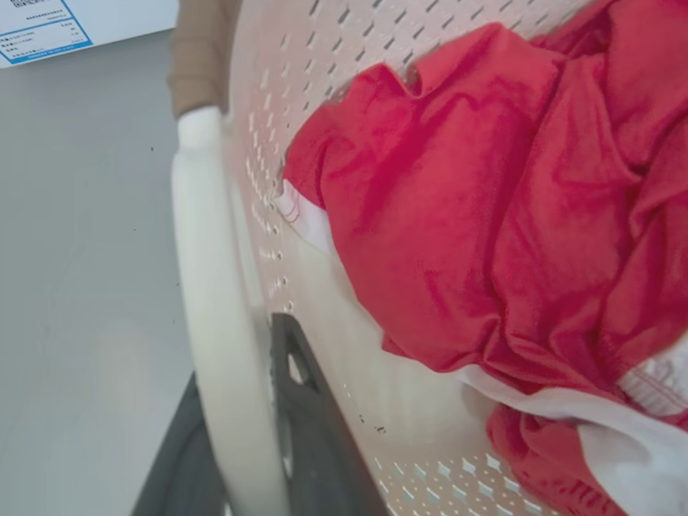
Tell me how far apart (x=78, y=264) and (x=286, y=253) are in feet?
0.340

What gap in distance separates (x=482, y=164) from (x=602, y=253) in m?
0.056

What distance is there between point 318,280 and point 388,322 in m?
0.036

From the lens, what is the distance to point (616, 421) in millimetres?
152

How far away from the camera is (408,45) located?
175mm

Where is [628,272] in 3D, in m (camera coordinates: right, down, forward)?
(0.102, 0.006, 0.178)

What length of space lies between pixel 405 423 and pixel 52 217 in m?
0.194

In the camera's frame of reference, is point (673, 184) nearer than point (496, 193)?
Yes

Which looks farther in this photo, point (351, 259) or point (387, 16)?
point (351, 259)

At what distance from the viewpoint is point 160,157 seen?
199 mm

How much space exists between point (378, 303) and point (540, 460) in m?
0.081

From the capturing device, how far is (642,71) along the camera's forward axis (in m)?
0.179

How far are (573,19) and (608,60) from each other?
0.077ft

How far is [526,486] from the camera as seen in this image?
0.591 feet

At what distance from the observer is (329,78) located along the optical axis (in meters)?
0.165

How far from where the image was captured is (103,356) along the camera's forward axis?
198mm

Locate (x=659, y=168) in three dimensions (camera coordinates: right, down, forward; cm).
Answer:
(11.0, -3.2, 17.5)

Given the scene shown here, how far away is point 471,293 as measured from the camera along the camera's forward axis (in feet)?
0.660

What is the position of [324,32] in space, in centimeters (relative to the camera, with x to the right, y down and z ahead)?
(-0.7, -7.2, 14.1)

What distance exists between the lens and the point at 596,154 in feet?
0.602

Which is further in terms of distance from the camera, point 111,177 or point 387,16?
point 111,177
